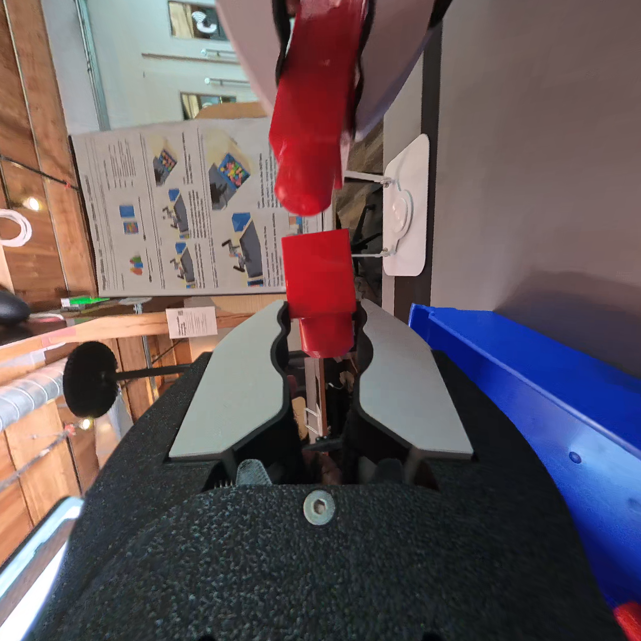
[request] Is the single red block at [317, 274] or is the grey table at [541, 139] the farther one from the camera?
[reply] That's the grey table.
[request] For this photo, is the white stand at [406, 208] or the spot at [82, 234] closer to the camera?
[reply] Closer: the white stand at [406, 208]
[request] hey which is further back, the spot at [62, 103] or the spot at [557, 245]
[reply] I think the spot at [62, 103].
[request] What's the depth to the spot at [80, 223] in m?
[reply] 3.4 m or so.
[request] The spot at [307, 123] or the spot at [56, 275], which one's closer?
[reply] Pretty sure it's the spot at [307, 123].
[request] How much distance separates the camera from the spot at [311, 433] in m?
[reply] The depth is 2.4 m.
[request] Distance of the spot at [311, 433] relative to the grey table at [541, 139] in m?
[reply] My estimate is 2.5 m.
